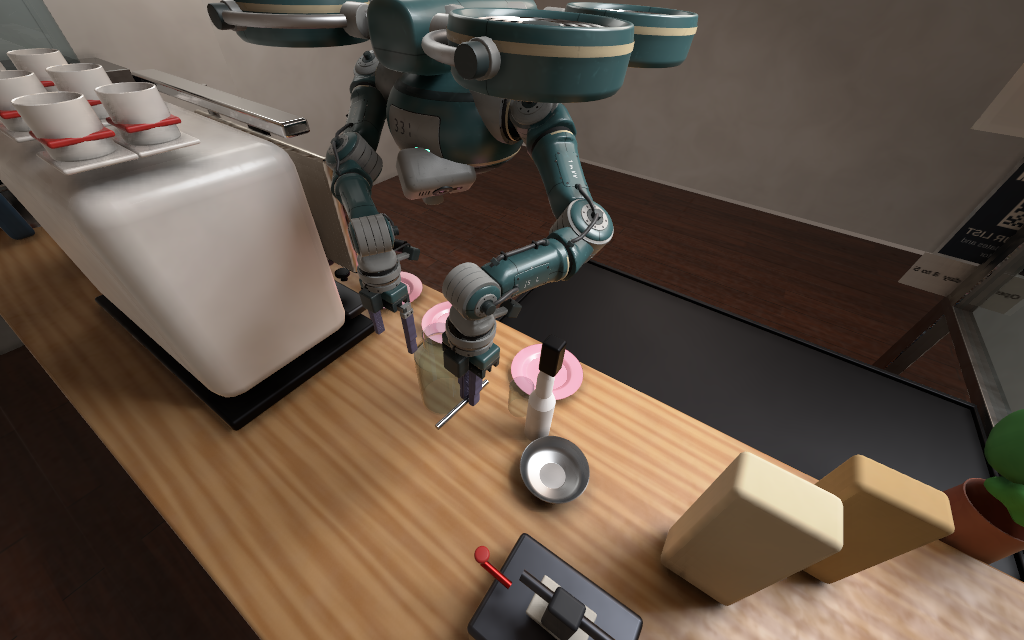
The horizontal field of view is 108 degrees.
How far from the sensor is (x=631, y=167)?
4507mm

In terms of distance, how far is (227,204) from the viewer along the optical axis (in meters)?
0.70

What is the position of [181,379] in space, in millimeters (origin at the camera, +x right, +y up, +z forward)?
(-828, -149, 947)

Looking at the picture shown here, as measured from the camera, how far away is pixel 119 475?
167.3cm

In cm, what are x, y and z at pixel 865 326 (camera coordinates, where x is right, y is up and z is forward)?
(248.1, -4.6, 265.3)

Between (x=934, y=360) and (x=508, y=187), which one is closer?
(x=934, y=360)

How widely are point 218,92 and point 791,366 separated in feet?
5.66

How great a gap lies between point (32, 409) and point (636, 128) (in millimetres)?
5162

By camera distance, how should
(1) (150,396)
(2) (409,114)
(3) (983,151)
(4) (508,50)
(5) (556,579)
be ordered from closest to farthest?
(4) (508,50) → (5) (556,579) → (2) (409,114) → (1) (150,396) → (3) (983,151)

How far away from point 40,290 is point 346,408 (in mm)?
1167

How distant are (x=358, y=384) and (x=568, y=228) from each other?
72.9 cm

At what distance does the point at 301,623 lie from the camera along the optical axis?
63.7cm

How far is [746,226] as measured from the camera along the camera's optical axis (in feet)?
12.00

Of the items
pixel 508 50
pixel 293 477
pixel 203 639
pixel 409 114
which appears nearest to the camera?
pixel 508 50

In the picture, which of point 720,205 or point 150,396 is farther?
point 720,205

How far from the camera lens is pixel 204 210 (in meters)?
0.67

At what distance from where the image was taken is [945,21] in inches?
107.19

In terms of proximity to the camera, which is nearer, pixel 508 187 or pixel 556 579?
pixel 556 579

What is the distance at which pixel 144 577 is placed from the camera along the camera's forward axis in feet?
4.62

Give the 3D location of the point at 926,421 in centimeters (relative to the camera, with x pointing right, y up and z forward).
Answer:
(116.0, -28.4, 105.8)

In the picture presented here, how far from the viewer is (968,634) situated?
668 millimetres

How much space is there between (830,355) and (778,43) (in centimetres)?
345.3

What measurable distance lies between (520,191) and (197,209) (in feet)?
11.77
